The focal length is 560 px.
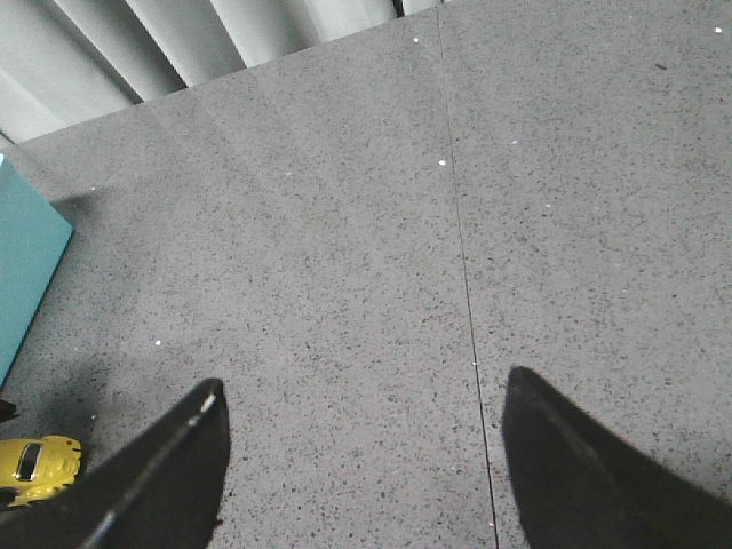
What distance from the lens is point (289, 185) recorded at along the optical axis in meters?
0.52

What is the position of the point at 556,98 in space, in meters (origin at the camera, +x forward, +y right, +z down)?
(0.464, 0.159, -0.133)

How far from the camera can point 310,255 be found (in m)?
0.46

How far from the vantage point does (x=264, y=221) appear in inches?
19.83

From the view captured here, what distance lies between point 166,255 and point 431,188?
0.25 m

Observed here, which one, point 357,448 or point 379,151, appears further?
point 379,151

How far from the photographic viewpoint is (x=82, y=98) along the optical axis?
0.71 meters

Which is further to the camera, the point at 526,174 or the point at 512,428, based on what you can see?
the point at 526,174

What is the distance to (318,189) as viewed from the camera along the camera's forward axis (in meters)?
0.50

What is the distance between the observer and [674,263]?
349mm

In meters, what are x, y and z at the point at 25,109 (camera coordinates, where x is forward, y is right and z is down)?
(0.726, -0.430, -0.194)

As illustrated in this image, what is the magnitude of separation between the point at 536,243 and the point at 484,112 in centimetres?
14.9

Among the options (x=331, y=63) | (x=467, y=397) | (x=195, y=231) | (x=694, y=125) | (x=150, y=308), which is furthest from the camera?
(x=331, y=63)

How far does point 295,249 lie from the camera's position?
47.0 cm

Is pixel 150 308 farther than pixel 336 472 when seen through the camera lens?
Yes

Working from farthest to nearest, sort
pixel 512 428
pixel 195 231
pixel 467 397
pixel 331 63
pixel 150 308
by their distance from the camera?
pixel 331 63, pixel 195 231, pixel 150 308, pixel 467 397, pixel 512 428

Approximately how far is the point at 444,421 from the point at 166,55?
0.55 m

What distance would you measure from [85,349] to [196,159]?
222 mm

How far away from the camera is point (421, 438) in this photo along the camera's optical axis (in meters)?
0.34

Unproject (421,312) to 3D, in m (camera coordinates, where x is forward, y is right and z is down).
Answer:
(0.392, 0.041, 0.036)

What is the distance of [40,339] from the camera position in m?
0.52

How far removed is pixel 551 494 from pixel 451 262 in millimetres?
322

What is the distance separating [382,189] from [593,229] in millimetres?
172
